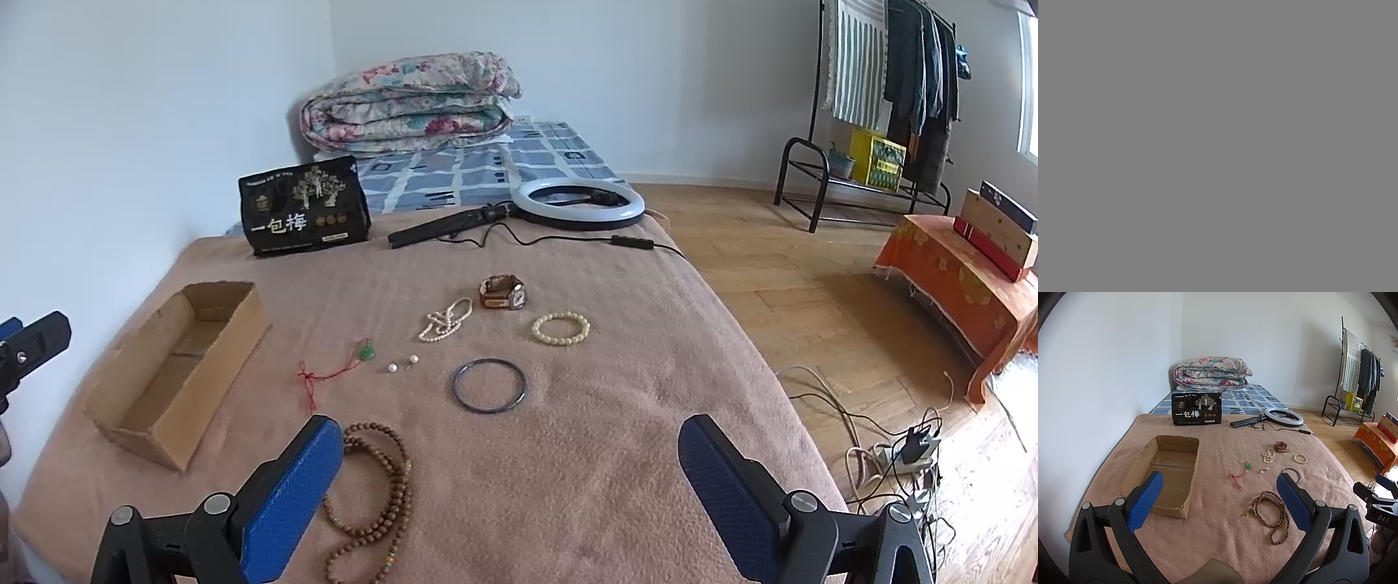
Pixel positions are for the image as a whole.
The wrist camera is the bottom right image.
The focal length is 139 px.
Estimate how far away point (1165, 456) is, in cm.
44.8
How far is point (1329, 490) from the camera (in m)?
0.318
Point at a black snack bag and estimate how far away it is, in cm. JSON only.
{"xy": [1197, 409], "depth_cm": 63.2}
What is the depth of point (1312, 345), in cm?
136.5
